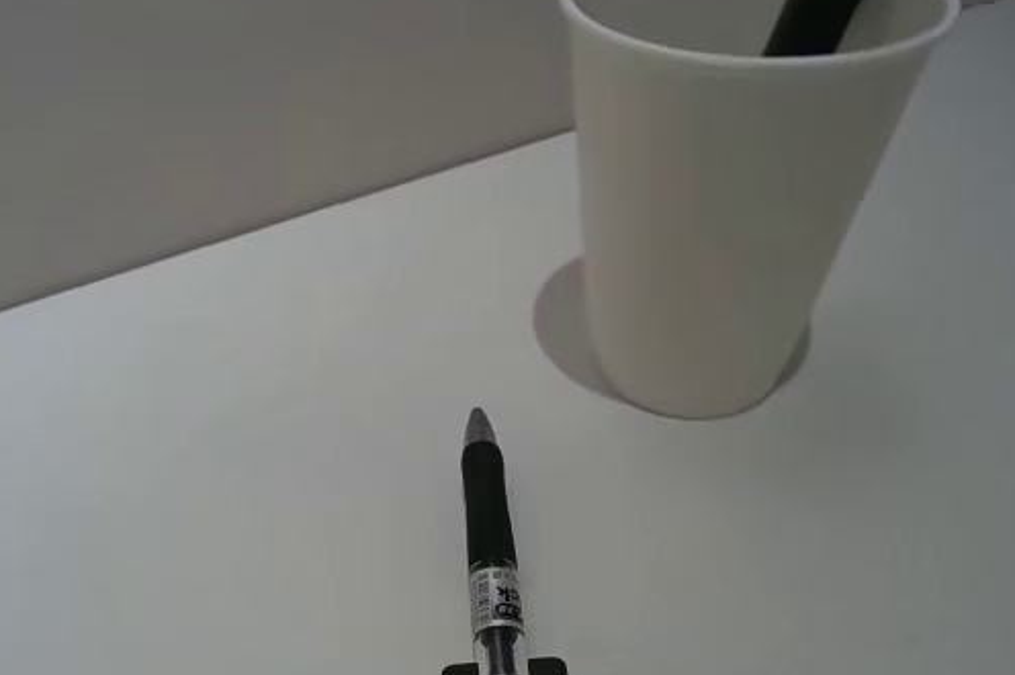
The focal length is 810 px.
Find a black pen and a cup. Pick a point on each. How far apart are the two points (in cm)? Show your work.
Black pen: at (492, 547), depth ~ 19.0 cm
Cup: at (727, 158), depth ~ 17.4 cm
Difference in the image plane ~ 10.0 cm
Depth difference = 19.0 - 17.4 = 1.6 cm
Total distance = sqrt(difference in the image plane**2 + depth difference**2) = sqrt(10.0**2 + 1.6**2) = 10.1 cm
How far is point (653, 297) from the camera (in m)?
0.213
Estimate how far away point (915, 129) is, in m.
0.369
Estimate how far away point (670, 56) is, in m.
0.160
